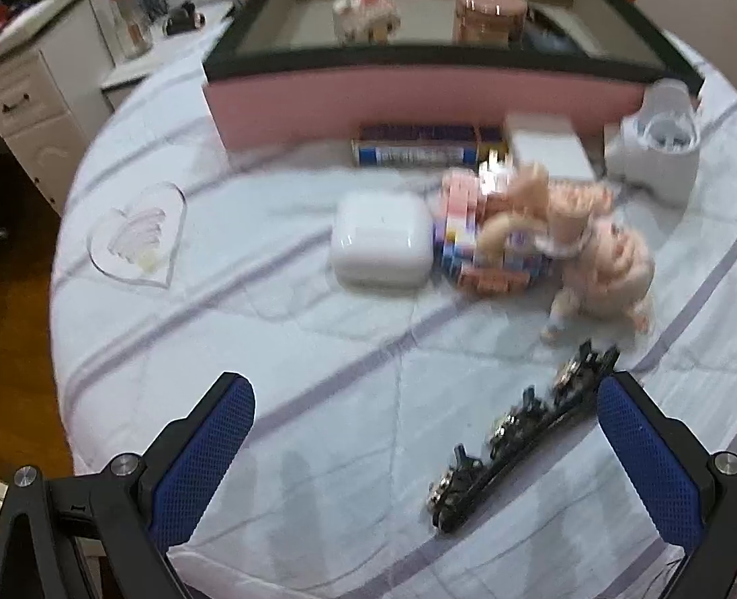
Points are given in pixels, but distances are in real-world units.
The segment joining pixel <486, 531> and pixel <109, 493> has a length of 4.5 inches.
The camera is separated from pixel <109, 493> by 2.5 inches.
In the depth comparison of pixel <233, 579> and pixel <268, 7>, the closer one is pixel <233, 579>.
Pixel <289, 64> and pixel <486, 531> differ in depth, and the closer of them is pixel <486, 531>.
